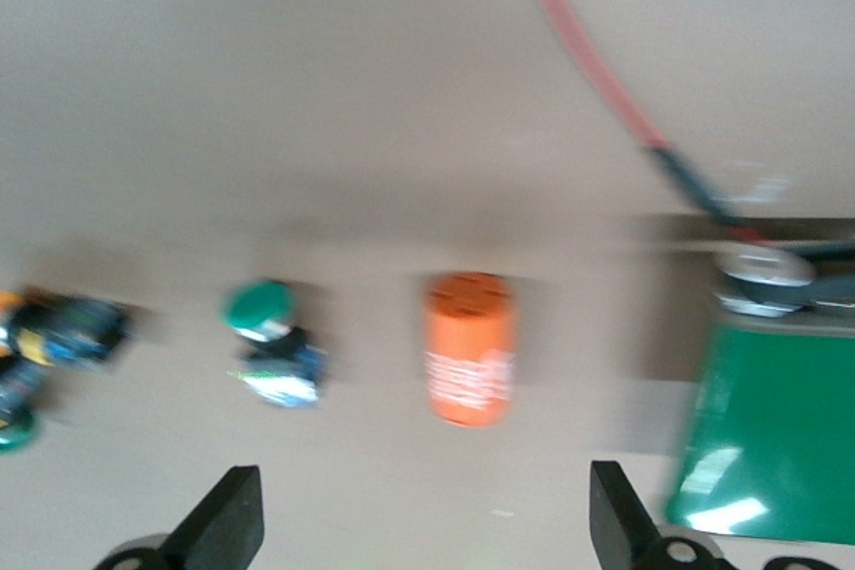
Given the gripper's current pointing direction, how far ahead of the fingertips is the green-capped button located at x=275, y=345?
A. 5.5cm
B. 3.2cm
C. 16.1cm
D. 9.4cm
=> C
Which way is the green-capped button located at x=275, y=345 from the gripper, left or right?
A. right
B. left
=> B
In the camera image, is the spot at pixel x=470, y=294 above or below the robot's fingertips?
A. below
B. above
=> B
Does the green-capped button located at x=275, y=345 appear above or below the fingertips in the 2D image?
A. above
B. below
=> A
